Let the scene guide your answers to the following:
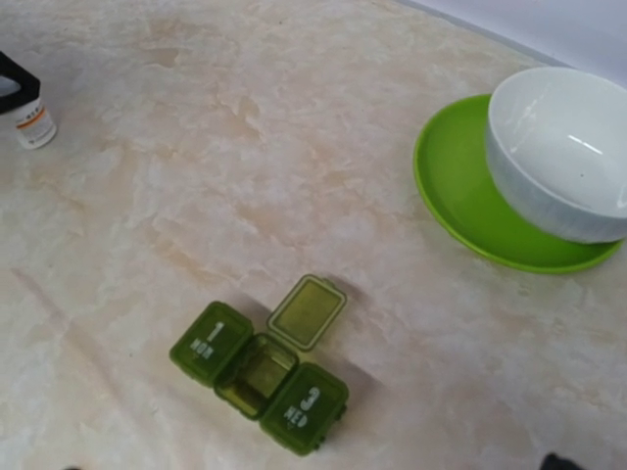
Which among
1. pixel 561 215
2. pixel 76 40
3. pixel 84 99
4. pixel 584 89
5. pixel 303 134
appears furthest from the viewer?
pixel 76 40

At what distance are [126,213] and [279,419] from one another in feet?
0.589

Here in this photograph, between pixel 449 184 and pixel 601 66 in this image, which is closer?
pixel 449 184

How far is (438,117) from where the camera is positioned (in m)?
0.339

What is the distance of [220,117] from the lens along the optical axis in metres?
0.373

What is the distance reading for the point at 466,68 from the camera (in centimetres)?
39.7

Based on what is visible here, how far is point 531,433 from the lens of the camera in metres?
0.238

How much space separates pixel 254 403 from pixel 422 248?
13.8 centimetres

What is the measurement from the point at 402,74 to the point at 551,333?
0.767 ft

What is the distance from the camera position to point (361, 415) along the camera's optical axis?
0.249m

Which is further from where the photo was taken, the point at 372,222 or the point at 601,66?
the point at 601,66

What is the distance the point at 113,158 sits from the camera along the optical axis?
356mm

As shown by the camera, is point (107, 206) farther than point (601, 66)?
No

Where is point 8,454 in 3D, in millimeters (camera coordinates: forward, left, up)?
(239, 167, -122)

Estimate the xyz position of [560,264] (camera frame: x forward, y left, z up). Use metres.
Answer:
(0.278, -0.150, -0.017)

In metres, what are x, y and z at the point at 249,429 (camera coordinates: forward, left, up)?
(0.247, 0.031, -0.100)

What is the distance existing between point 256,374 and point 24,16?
1.599 ft

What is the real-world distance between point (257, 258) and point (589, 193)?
0.715 ft

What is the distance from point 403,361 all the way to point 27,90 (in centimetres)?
31.8

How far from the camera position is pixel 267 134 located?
1.183 feet

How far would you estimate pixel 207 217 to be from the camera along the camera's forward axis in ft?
1.057

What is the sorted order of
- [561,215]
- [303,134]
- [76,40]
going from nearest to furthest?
[561,215] → [303,134] → [76,40]

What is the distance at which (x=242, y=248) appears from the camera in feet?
1.010
